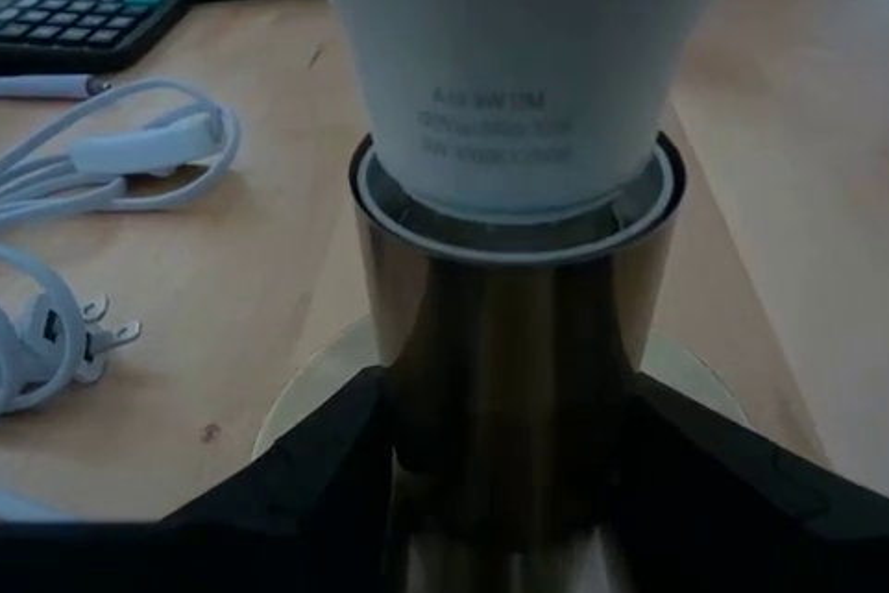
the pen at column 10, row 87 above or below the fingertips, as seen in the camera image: Above.
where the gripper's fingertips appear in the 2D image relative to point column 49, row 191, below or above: Below.
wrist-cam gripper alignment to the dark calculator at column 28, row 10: Left by 10.1 in, up by 3.6 in.
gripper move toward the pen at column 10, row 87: Left by 9.4 in, up by 2.0 in, forward by 9.1 in.
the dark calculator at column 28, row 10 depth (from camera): 13.6 in.
